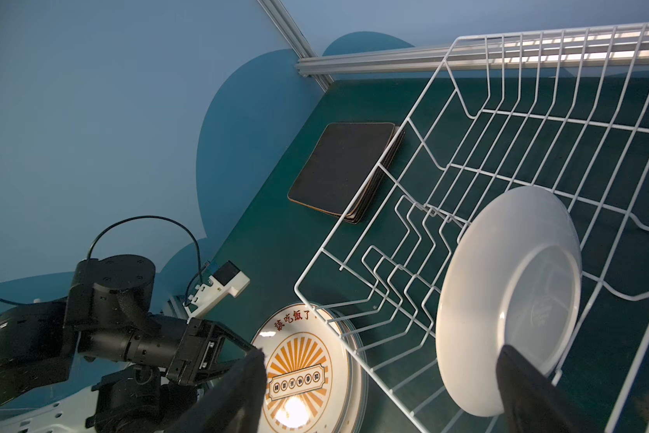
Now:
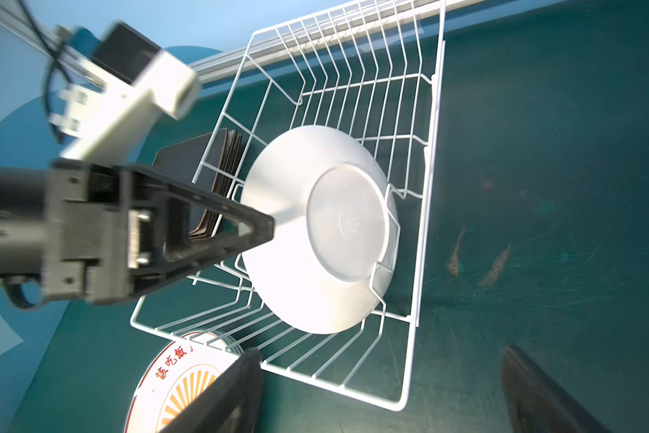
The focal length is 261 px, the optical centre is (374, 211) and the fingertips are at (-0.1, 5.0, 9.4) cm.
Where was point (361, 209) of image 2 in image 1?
[555, 298]
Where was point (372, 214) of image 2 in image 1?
[562, 304]
